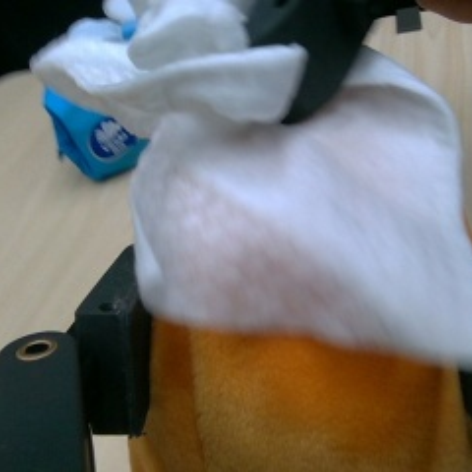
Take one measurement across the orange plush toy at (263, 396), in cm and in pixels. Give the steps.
Real size ≈ 5.5 cm
Opposite edges: (152, 396), (461, 396)
Size in the image = 461 - 152 = 309 px
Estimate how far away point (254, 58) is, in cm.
6.8
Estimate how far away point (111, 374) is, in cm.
7.1
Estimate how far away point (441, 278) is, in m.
0.069
